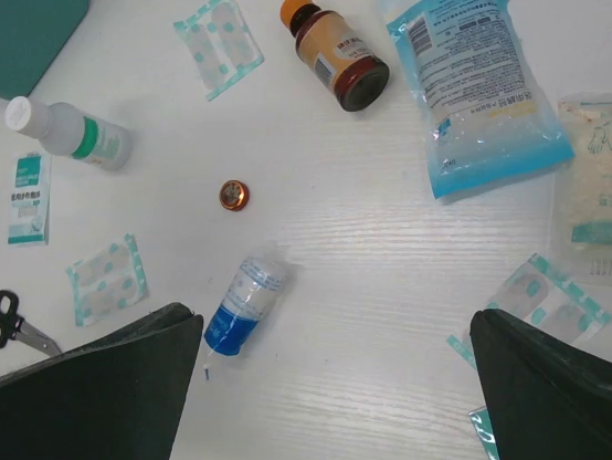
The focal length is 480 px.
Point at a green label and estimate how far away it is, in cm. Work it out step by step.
Pixel: (90, 136)
Opposite edges: (81, 158), (93, 119)
Apparent size = √((93 − 81)² + (158 − 119)²) = 41 px
Real size ≈ 3.6 cm
Depth = focal length × real size ÷ apparent size = 480 × 3.6 ÷ 41 = 42.1 cm
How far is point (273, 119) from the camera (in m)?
0.41
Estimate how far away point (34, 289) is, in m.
0.49
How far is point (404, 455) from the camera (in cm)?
34.6
